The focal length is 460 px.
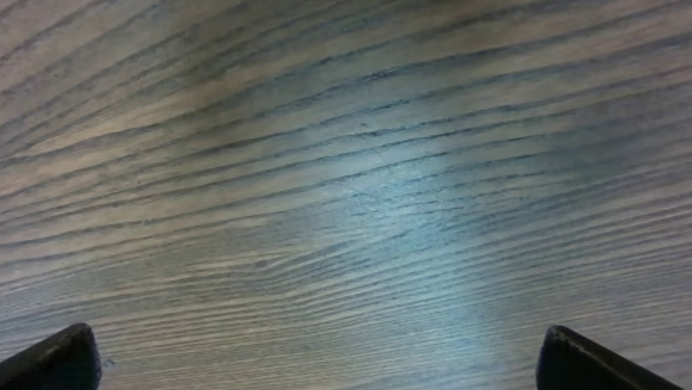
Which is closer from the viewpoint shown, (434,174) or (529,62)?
(529,62)

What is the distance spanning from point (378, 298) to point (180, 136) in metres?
0.098

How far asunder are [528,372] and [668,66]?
0.467ft

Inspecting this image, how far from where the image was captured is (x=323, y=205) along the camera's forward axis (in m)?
0.156

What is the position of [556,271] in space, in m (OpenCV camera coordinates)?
(0.076, 0.027, 0.169)

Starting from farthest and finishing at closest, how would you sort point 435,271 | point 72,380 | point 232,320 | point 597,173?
point 232,320, point 435,271, point 597,173, point 72,380

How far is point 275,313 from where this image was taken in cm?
19.3

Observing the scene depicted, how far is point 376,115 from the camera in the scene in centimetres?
13.4

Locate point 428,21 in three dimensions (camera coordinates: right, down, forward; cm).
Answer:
(2.1, -4.4, 11.7)

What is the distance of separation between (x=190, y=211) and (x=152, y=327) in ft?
0.259

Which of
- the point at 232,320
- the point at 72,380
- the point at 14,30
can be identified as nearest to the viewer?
the point at 72,380

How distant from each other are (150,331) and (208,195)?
0.092 metres

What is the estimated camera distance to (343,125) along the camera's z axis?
137 mm

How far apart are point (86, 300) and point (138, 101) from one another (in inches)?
4.38

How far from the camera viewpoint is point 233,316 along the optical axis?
19.7 centimetres

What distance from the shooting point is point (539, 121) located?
13.3 centimetres

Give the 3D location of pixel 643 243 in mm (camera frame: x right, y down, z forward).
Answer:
(100, 16, 159)

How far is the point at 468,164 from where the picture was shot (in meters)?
0.143

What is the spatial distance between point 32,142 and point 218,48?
0.251 ft

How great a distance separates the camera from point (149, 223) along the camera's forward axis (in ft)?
0.542

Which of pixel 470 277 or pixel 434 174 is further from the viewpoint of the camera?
pixel 470 277

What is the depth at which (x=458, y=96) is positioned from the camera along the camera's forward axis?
12.9cm

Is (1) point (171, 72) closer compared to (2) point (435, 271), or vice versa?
(1) point (171, 72)
